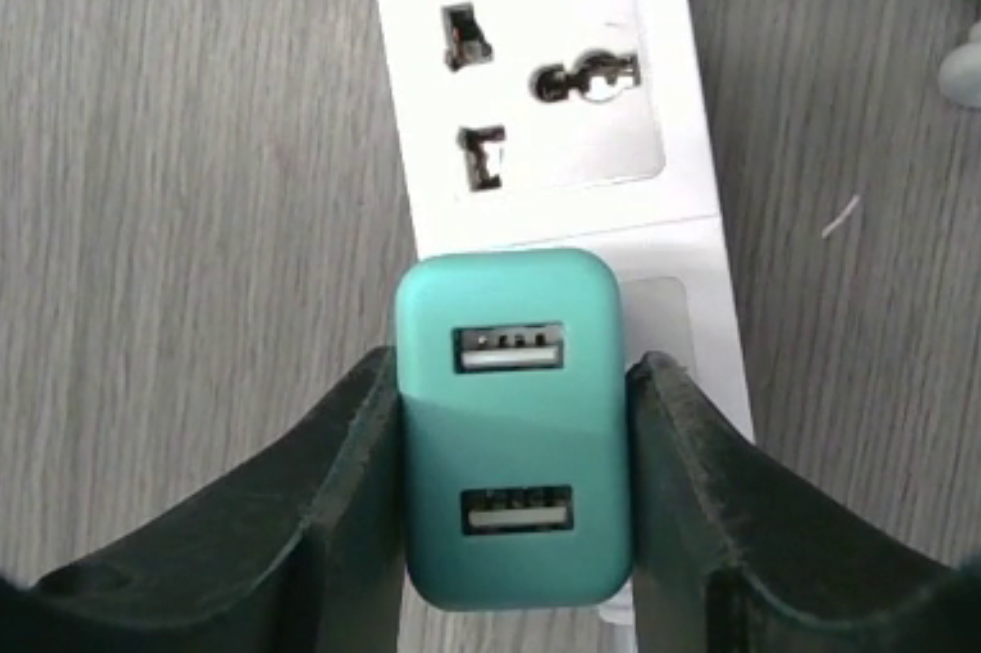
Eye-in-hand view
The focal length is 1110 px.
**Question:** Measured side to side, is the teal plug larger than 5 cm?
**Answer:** No.

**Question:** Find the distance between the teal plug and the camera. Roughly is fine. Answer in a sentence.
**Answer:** The distance between the lens and the teal plug is 12 cm.

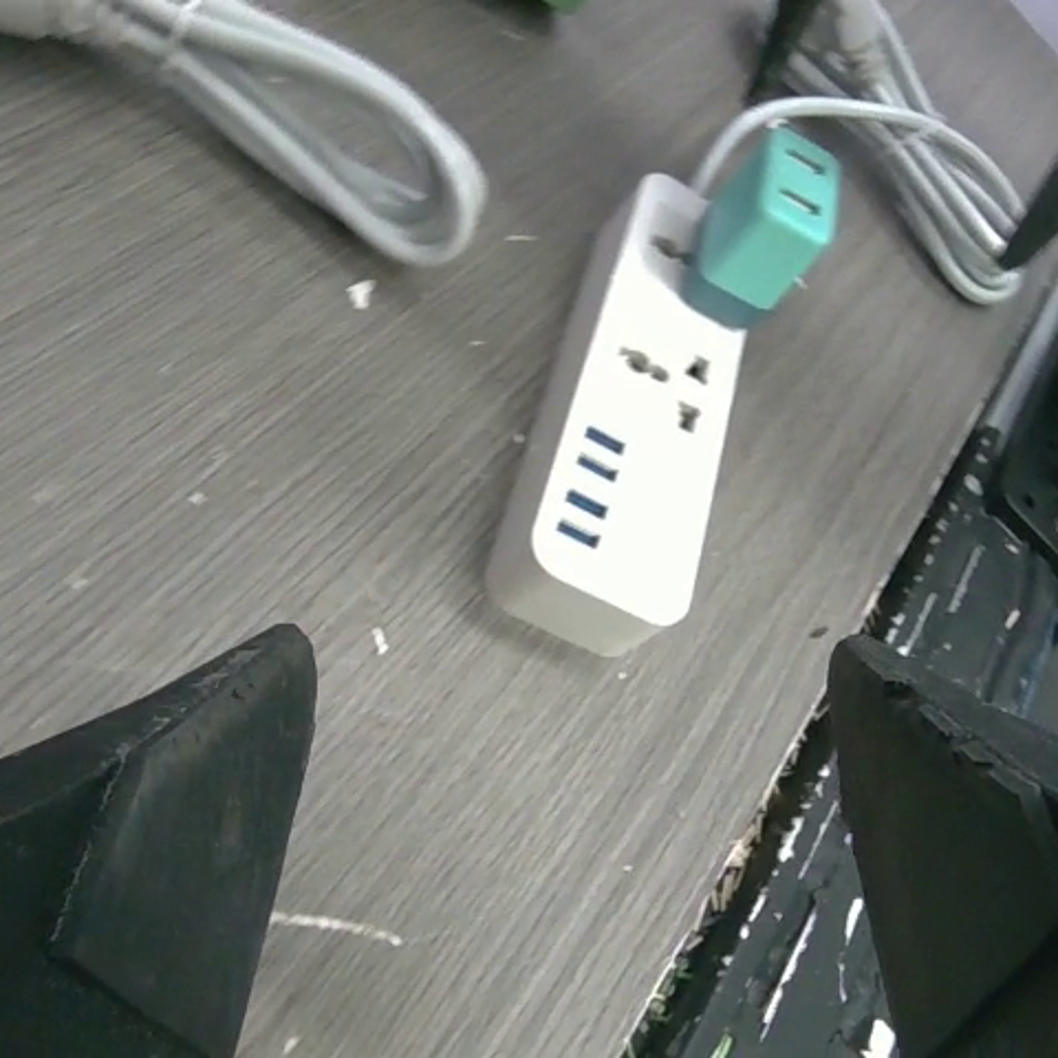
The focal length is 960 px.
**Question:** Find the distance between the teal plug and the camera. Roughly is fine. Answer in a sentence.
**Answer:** The distance between the lens and the teal plug is 27 cm.

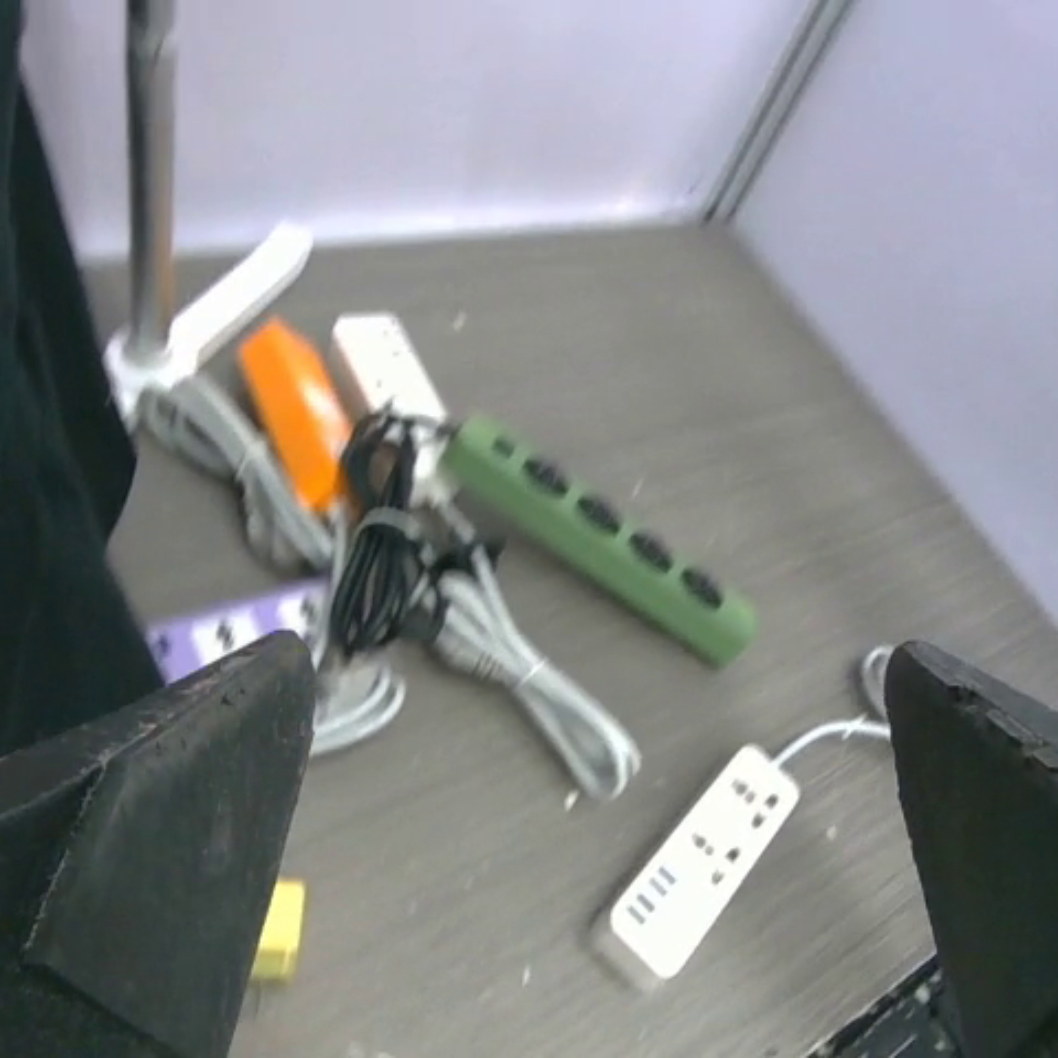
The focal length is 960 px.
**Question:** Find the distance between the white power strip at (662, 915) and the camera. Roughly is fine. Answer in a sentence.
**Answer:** The distance between the lens and the white power strip at (662, 915) is 53 cm.

